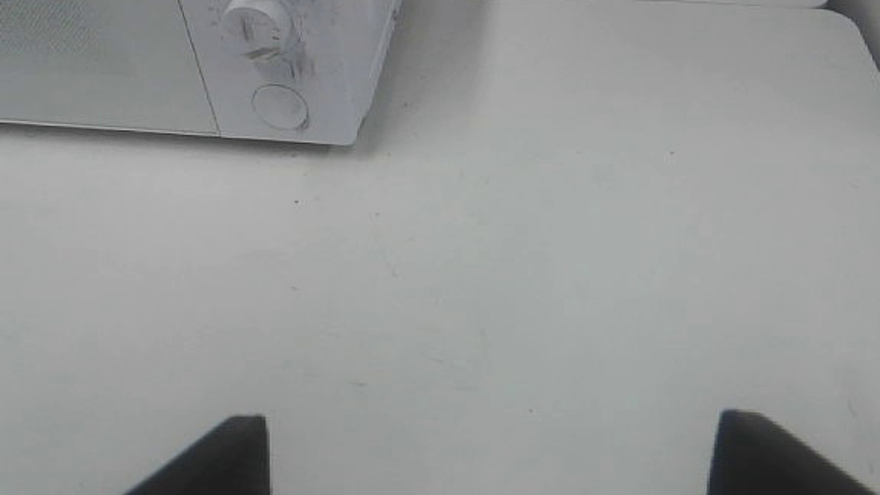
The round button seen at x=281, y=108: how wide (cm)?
About 3.6 centimeters.
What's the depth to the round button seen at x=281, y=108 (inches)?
About 20.0 inches.
